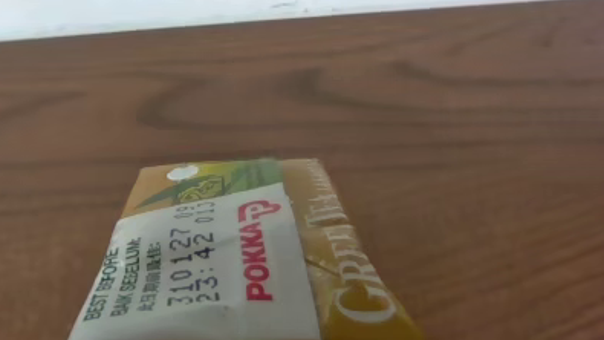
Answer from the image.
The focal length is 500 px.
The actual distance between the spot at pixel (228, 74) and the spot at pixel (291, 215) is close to 24 cm.
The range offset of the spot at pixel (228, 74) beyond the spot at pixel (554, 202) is 4 cm.
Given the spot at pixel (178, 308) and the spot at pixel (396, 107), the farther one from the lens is the spot at pixel (396, 107).
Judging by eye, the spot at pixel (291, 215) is 9 cm from the camera.
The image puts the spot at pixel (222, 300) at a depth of 7 cm.
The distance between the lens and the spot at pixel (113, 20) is 33 cm.
